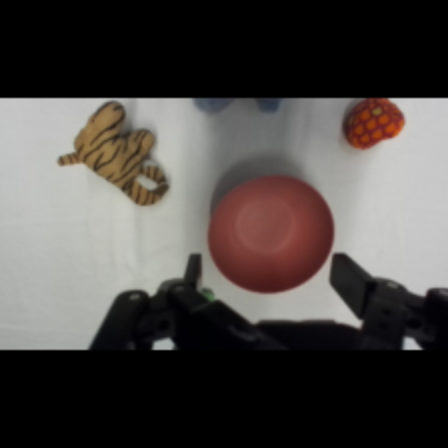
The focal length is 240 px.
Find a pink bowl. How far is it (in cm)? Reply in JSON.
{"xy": [271, 235], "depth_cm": 39.0}
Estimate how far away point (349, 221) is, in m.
0.389
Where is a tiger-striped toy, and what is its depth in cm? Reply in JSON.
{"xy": [119, 159], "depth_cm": 30.4}
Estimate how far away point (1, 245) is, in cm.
40.8
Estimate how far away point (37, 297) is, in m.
0.436
